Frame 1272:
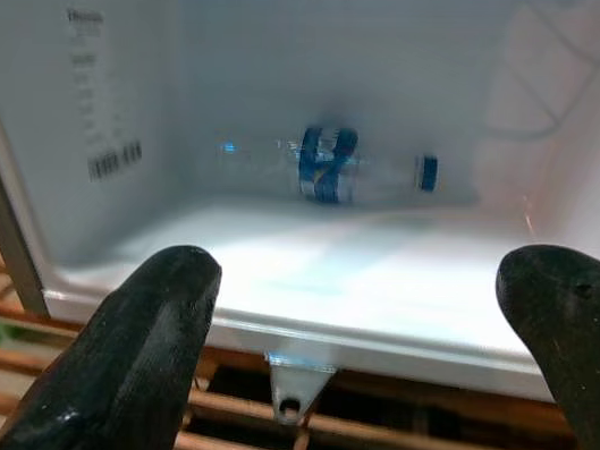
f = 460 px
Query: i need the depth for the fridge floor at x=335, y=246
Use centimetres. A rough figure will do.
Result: 35 cm.
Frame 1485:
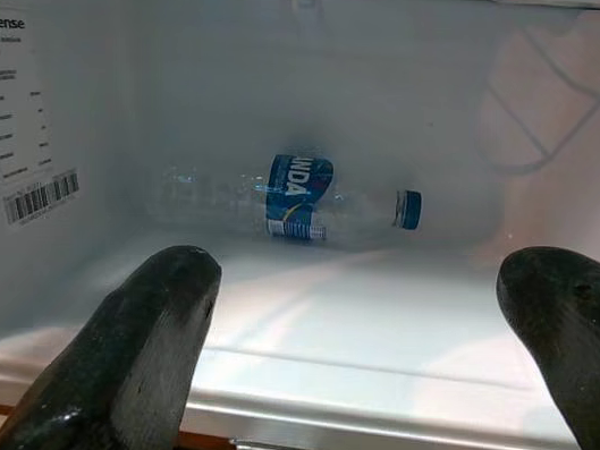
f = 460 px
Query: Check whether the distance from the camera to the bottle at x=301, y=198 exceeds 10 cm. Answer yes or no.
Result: Yes.
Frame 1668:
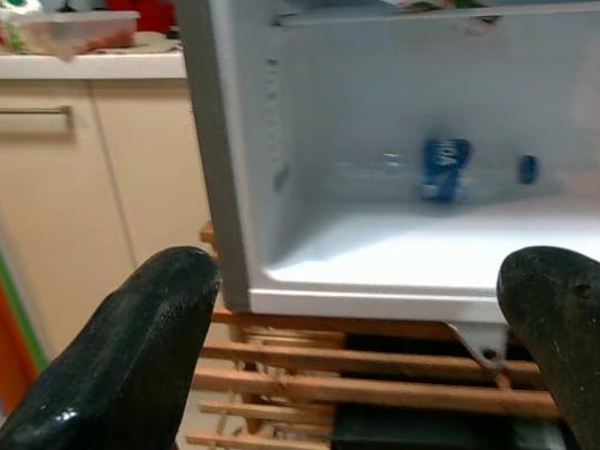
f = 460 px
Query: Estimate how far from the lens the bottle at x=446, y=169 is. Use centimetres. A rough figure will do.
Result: 45 cm.
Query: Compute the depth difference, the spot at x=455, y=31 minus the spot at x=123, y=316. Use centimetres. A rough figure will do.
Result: 36 cm.
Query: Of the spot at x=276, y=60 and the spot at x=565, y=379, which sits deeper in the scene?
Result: The spot at x=276, y=60.
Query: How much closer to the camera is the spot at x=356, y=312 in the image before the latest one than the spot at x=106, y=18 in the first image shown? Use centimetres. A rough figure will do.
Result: 4 cm.
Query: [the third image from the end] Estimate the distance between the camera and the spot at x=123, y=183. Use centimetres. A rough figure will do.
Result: 38 cm.
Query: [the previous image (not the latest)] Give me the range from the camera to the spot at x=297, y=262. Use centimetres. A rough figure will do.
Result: 34 cm.
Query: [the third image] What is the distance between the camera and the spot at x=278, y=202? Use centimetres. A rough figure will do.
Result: 41 cm.
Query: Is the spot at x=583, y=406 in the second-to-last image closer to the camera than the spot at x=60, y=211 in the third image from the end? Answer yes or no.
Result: Yes.
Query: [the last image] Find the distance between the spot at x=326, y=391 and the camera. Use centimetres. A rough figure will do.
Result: 32 cm.
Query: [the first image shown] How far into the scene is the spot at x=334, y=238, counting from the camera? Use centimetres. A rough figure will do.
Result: 36 cm.
